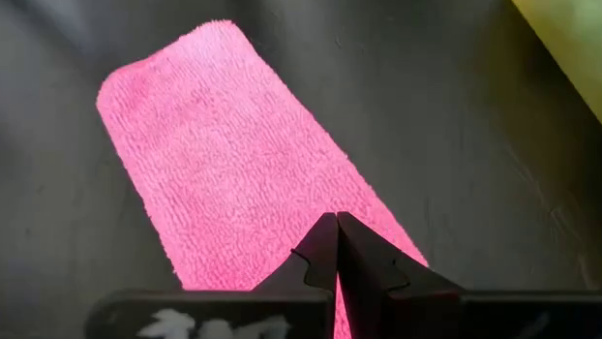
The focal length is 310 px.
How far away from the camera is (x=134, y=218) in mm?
174

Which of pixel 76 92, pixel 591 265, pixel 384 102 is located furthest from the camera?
pixel 76 92

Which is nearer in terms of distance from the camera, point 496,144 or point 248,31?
point 496,144

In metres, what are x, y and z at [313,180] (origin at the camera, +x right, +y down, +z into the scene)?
(0.006, 0.005, 0.145)

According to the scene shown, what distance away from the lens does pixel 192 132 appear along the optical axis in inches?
6.66

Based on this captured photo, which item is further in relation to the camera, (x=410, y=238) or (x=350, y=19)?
(x=350, y=19)

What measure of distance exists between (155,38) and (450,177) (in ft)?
0.704

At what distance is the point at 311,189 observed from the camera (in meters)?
0.144

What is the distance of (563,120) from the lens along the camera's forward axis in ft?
0.474

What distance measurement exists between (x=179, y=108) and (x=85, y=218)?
0.276ft

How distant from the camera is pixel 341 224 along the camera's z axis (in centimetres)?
9.2

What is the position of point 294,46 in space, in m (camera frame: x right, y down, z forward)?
(-0.004, -0.076, 0.194)

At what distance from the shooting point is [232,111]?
170mm

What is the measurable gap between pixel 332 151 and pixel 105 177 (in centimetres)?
13.8

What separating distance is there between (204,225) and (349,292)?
87 millimetres

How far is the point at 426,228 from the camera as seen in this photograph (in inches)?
5.51

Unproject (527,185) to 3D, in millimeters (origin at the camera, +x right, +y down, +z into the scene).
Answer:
(101, 7, 138)

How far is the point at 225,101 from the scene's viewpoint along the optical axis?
173 mm

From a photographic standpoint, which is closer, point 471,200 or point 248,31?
point 471,200

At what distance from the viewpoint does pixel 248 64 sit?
0.606ft

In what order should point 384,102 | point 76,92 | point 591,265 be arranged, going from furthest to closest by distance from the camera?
point 76,92 > point 384,102 > point 591,265

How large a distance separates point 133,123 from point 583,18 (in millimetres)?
225

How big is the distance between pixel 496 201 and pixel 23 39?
359 millimetres
